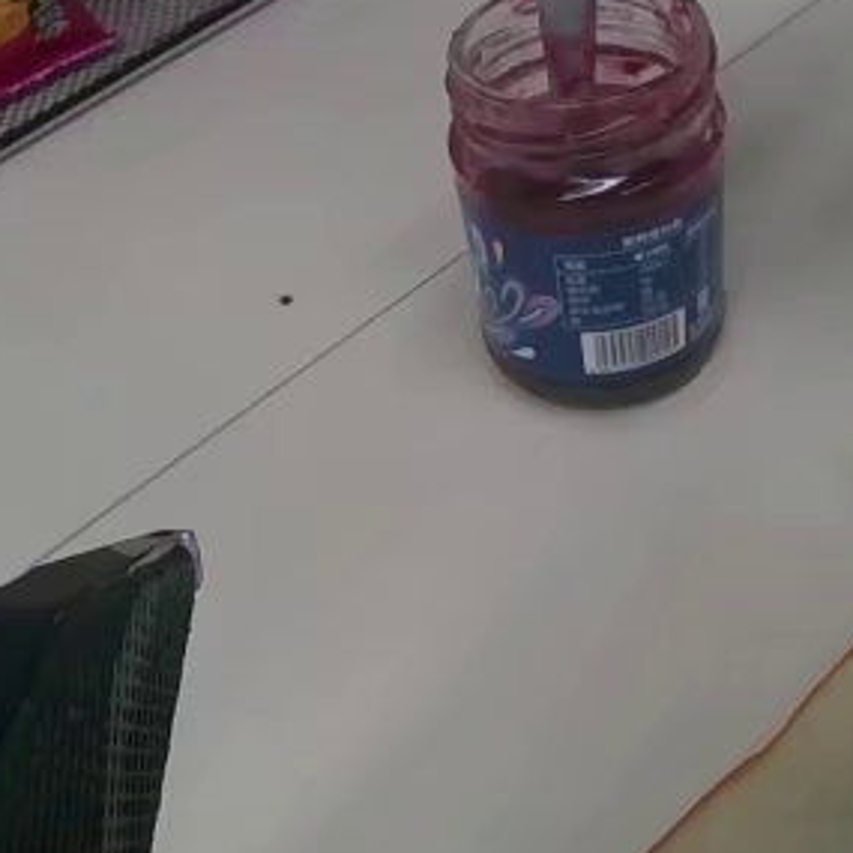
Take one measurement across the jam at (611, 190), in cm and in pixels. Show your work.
Physical span ≈ 5.3 cm
Edge pixels: (461, 197), (721, 186)
Span in pixels = √((721 − 461)² + (197 − 186)²) = 260 px
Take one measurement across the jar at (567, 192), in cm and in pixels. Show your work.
Physical span ≈ 5.2 cm
Edge pixels: (461, 197), (718, 186)
Span in pixels = √((718 − 461)² + (197 − 186)²) = 257 px
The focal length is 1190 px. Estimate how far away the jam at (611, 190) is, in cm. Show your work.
Depth = focal length × physical span / span in pixels = 1190 × 5.3 / 260 = 24.3 cm
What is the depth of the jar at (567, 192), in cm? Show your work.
Depth = focal length × physical span / span in pixels = 1190 × 5.2 / 257 = 24.1 cm
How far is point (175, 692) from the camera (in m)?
0.097
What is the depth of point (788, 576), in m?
0.237
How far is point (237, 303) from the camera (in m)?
0.319
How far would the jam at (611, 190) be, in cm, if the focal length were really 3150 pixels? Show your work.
Depth = focal length × physical span / span in pixels = 3150 × 5.3 / 260 = 64.2 cm
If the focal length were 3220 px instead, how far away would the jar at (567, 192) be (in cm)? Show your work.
Depth = focal length × physical span / span in pixels = 3220 × 5.2 / 257 = 65.2 cm
